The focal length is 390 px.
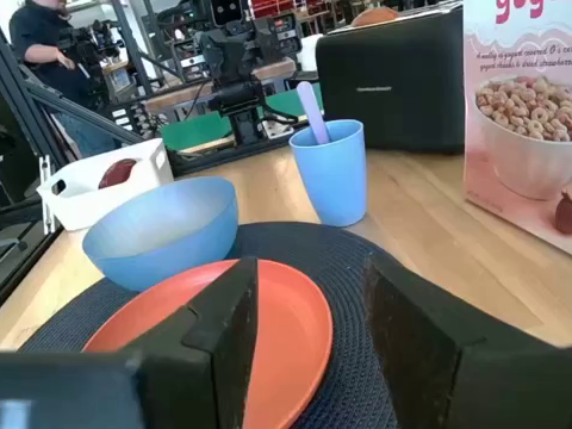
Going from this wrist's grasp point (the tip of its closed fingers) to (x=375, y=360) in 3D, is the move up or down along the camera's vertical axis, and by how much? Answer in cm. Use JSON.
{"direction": "down", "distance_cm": 8.4}

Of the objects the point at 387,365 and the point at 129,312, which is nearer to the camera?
the point at 387,365

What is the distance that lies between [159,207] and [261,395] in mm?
301

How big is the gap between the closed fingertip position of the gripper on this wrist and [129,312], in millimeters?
265

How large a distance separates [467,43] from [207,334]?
360mm

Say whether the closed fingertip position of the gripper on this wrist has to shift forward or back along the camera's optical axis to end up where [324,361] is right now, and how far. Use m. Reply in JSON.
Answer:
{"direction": "forward", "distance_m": 0.128}

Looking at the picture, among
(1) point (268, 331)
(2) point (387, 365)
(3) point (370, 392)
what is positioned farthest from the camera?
(1) point (268, 331)

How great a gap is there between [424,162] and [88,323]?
45.1cm

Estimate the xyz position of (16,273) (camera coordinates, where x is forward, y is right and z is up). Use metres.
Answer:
(0.537, -0.391, -0.085)

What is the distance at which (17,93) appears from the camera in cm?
63.8

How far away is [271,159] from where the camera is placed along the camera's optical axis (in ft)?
2.28

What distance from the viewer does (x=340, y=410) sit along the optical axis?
0.24 metres

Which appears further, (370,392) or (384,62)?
(384,62)

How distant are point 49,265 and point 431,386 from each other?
1.968 feet

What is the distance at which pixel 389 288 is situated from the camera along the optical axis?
0.09 meters

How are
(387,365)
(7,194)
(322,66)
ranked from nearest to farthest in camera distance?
1. (387,365)
2. (322,66)
3. (7,194)

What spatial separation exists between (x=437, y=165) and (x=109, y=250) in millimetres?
417

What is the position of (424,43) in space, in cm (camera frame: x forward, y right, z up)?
(46.4, 16.5, 20.3)

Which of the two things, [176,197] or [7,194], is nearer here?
[176,197]

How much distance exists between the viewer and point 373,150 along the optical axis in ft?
2.00

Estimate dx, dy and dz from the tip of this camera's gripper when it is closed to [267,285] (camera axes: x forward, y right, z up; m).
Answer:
(0.234, -0.022, -0.045)

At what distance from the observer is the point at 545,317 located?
276mm

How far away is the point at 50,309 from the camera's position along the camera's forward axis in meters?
0.44

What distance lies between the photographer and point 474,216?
39.7 centimetres

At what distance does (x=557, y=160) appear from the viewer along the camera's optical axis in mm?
295

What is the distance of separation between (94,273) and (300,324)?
31.9 cm

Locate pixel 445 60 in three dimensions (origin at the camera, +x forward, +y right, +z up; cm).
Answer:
(46.1, 18.7, 18.2)
